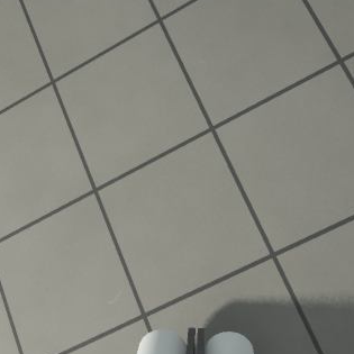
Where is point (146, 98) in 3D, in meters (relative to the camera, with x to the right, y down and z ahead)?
(-0.009, -0.025, 0.151)

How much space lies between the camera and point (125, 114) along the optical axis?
0.15m

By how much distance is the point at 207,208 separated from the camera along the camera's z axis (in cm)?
13.9

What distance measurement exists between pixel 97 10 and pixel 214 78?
0.05 metres

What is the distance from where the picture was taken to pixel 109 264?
14.4cm

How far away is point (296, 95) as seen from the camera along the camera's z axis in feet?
0.45

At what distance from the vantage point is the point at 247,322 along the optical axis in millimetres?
129

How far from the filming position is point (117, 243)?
0.475 ft

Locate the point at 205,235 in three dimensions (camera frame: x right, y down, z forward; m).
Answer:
(0.008, 0.017, 0.137)

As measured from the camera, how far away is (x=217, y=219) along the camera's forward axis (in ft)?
0.45

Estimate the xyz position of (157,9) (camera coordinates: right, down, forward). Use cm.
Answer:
(-0.6, -5.4, 15.6)

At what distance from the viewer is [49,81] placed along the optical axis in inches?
6.43

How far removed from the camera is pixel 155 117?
149 mm
